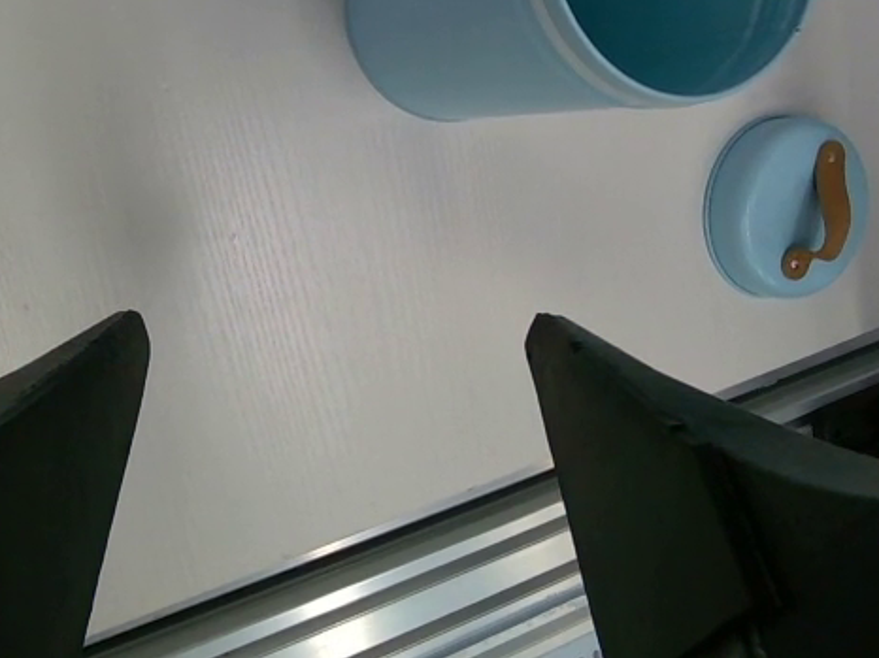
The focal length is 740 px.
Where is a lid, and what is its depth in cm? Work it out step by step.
Pixel: (787, 198)
Opposite edges: (787, 117), (787, 296)
Span in pixels = 296 - 117 = 179 px
Actual span ~ 10.4 cm
Distance = focal length * actual span / span in pixels = 740 * 10.4 / 179 = 43.0 cm
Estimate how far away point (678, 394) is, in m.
0.10
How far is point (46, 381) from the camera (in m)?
0.10
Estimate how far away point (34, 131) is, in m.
0.30
